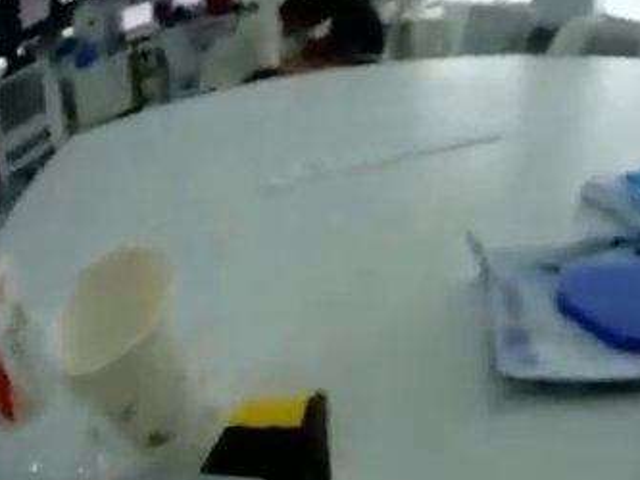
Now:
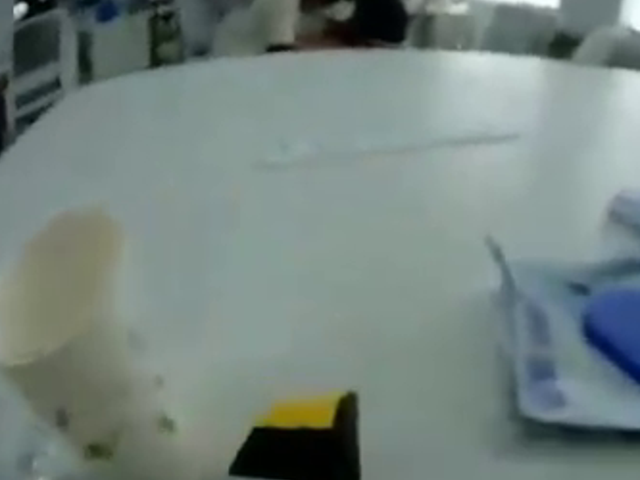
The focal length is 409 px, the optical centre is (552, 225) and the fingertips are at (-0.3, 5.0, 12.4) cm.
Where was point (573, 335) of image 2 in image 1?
[546, 307]
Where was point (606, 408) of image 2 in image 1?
[575, 365]
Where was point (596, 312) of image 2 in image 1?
[567, 286]
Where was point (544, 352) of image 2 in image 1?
[518, 323]
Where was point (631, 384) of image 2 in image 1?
[600, 346]
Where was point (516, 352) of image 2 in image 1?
[494, 327]
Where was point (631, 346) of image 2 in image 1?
[599, 313]
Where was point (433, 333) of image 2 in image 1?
[425, 318]
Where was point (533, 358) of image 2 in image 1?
[508, 329]
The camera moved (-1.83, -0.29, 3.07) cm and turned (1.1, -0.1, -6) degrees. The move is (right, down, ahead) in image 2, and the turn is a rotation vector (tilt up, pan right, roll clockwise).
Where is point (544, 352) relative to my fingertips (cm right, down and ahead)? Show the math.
Match in image 1: (518, 323)
Lens distortion: small
Without the rotation = (518, 323) rotated by (-1.1, 0.1, 6) degrees = (508, 327)
Disparity in x = 508 - 544 = -36 px
Pixels from centre = 508 - 552 = -44 px
Depth = (focal length × move right - pixels from centre × move ahead) / disparity = (409 × (-1.83) - (-44) × 3.07) / (-36) = (-748.47 - (-135.08)) / (-36) = -613.39 / (-36) = 17.0 cm
Right of the camera ≈ -0.3 cm
Down from the camera ≈ 5.5 cm
Offset = (right, down, depth) - fingertips = (-0.3, 5.5, 17.0) - (-0.3, 5.0, 12.4) = (0.0, 0.5, 4.6) cm
If I closed now, would that point be between the fingertips? no
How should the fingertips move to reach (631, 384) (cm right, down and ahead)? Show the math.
Match in image 1: (600, 346)
Lens distortion: too large to triangulate
Depth by eye ≈ 17.1 cm
Right of the camera ≈ 3.5 cm
Down from the camera ≈ 7.2 cm
Offset = (right, down, depth) - fingertips = (3.5, 7.2, 17.1) - (-0.3, 5.0, 12.4) = (3.8, 2.2, 4.7) cm
If I closed now, would that point be between the fingertips? no
